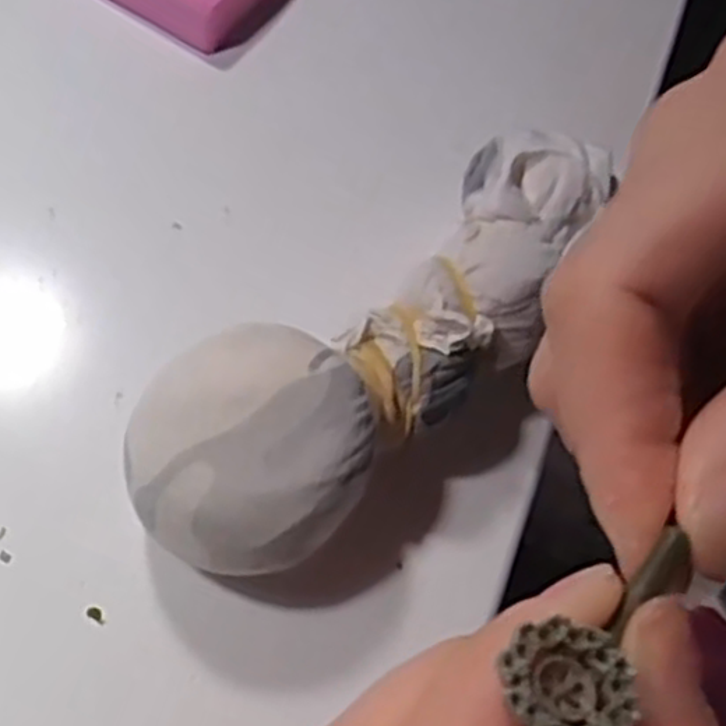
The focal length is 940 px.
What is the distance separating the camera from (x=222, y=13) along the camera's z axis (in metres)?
0.315

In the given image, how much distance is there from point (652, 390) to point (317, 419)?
0.307 feet

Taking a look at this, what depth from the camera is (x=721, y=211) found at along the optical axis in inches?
5.32

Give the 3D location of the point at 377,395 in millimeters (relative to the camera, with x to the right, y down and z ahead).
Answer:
(2, 9, 232)

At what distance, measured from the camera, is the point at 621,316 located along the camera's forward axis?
0.134 metres

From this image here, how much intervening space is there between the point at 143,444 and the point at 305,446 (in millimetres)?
37

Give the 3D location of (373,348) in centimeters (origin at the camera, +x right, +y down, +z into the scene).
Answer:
(0.1, -0.3, 23.8)

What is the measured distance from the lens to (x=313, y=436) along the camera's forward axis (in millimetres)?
212

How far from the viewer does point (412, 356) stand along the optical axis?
0.237 meters

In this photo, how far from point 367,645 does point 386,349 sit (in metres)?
0.074

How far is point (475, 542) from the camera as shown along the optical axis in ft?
0.834

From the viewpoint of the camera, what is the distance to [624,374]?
0.441 feet

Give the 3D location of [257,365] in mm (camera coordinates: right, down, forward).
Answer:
(-25, 1, 215)

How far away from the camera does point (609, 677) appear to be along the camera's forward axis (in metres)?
0.110

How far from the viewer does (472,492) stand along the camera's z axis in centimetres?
26.1
